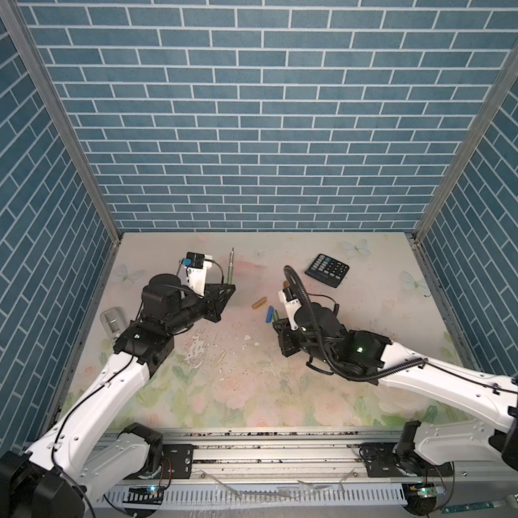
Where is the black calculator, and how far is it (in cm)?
(330, 271), 109.9 cm
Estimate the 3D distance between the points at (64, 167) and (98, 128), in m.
0.15
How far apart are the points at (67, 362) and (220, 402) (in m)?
0.49
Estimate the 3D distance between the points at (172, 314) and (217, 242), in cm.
65.7
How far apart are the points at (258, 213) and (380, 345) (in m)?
0.76
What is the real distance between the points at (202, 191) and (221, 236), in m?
0.20
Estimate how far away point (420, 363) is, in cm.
48.6
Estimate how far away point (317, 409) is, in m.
0.83
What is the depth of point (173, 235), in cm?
123.7
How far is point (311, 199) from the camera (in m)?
1.14
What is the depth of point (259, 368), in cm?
90.5
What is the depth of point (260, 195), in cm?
112.7
